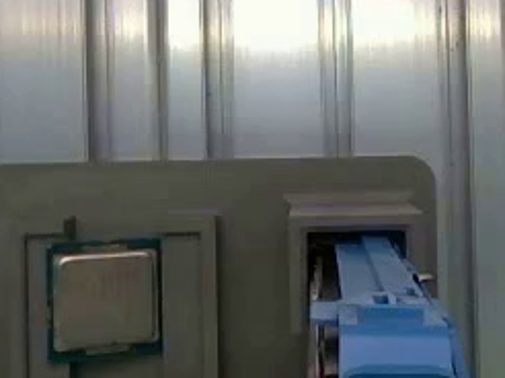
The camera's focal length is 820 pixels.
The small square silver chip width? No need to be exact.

32 mm.

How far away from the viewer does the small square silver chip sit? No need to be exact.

256 mm.

